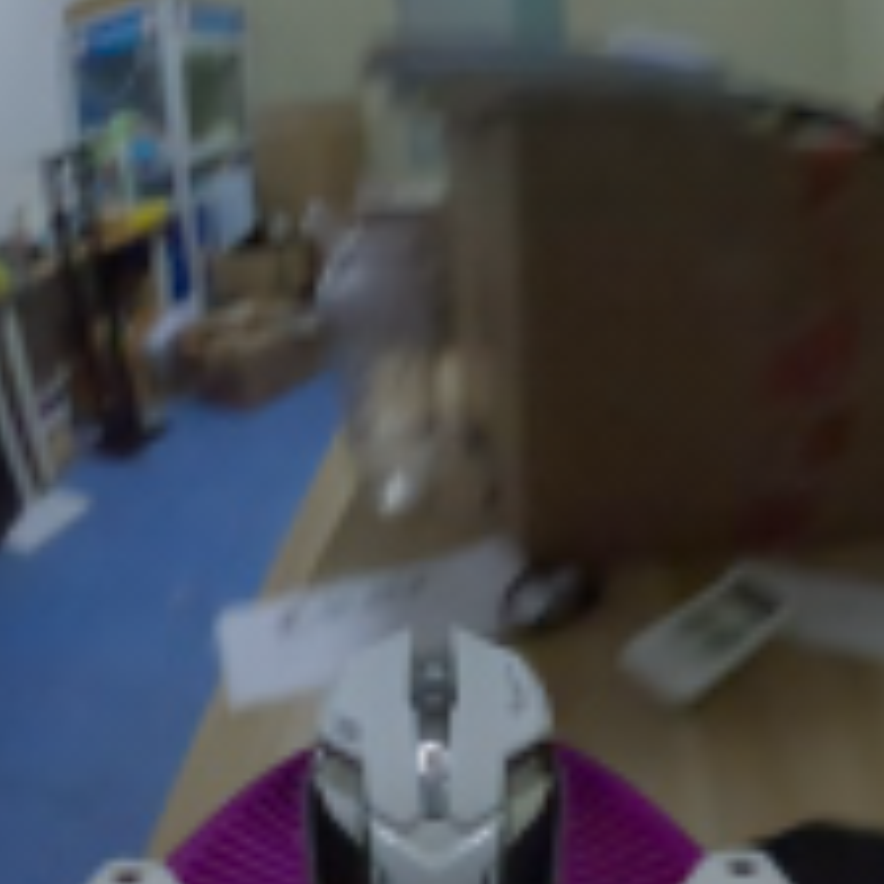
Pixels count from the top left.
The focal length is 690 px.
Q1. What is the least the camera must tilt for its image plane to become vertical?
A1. ~26 degrees.

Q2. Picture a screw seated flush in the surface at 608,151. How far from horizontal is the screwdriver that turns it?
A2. ~3 degrees.

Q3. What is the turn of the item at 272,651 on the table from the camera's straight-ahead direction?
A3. ~67 degrees.

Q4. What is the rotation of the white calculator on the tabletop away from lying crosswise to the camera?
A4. ~36 degrees.

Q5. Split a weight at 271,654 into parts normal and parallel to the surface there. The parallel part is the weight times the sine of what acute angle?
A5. ~2 degrees.

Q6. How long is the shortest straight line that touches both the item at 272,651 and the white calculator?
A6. ~4 inches.

